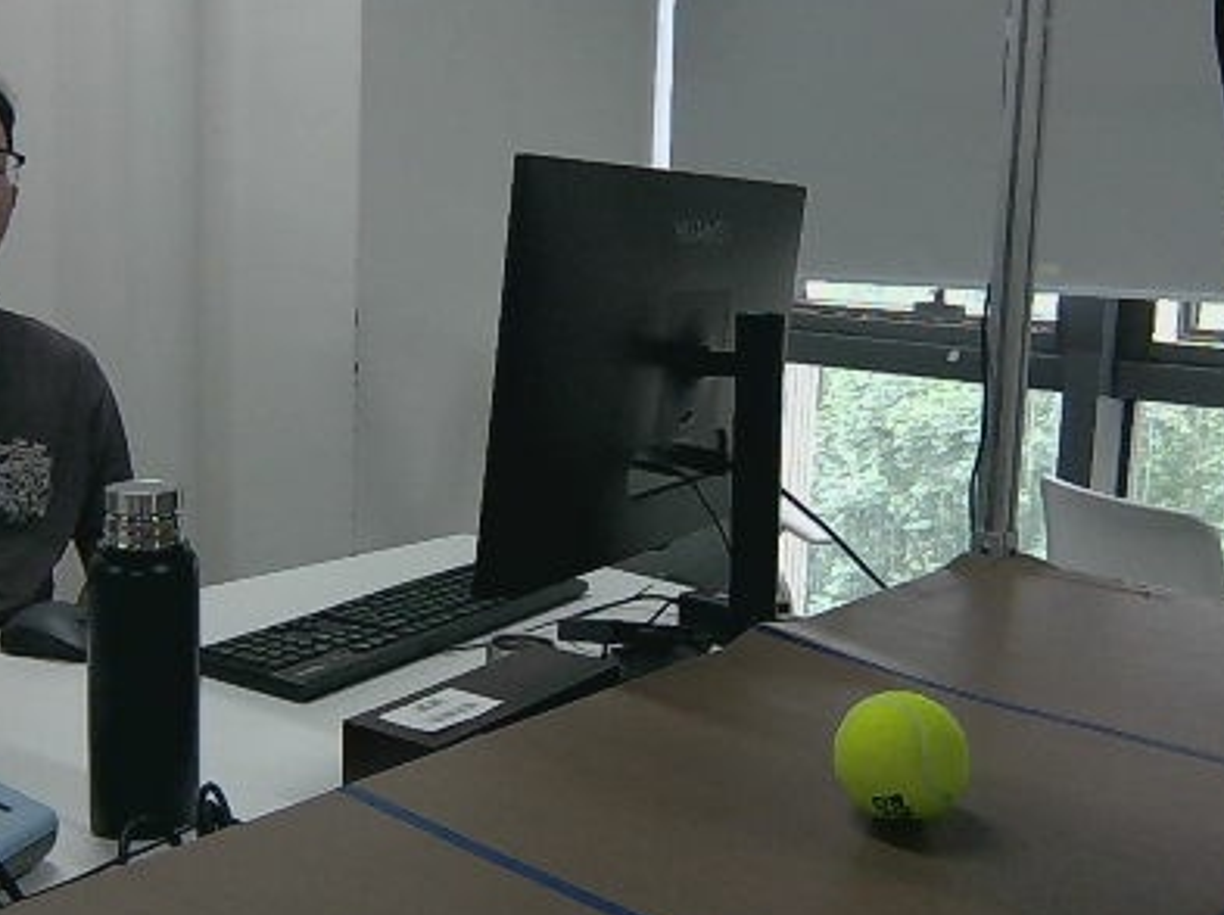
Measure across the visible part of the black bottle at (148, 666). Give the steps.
Physical size ≈ 6.7 cm
Edge pixels: (90, 668), (199, 666)
Size in the image = √((199 − 90)² + (668 − 666)²) = 109 px
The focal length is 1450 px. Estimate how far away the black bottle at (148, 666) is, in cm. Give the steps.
Distance = focal length × physical size ÷ size in the image = 1450 × 6.7 ÷ 109 = 89.1 cm
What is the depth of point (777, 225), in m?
1.344
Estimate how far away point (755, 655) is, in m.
1.025
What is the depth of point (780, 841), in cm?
72.5
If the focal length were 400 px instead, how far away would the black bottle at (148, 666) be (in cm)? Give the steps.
Distance = focal length × physical size ÷ size in the image = 400 × 6.7 ÷ 109 = 24.6 cm
